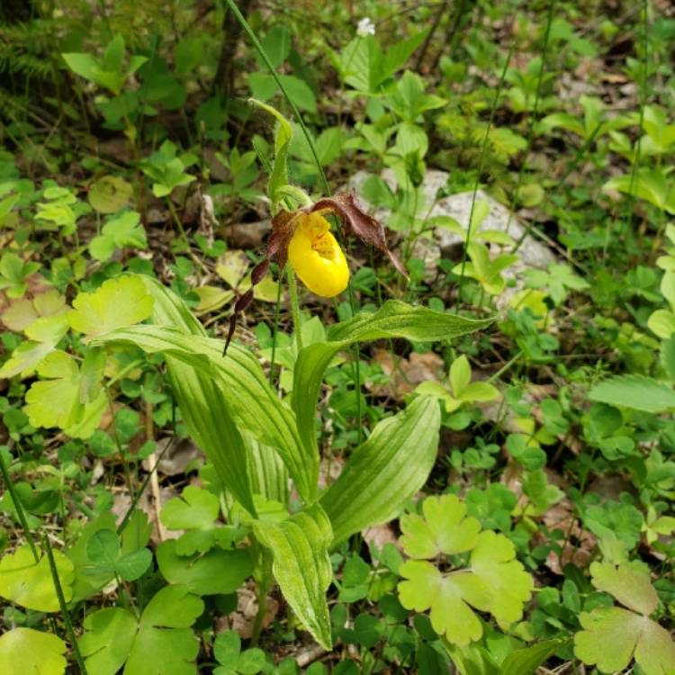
| the brown sepal @ <262, 268> distance from viewpoint (cm) | 48.1 |
| Distance (the clover-like leaf @ <460, 583>, the brown sepal @ <262, 268>) (cm) | 19.9 |
| the gray rock @ <461, 214>–the pleated leaf @ <232, 392> distance (cm) | 40.4 |
| depth reading for the pleated leaf @ <232, 392> (cm) | 51.3 |
| the broad green leaf @ <203, 401> z-depth (cm) | 53.7 |
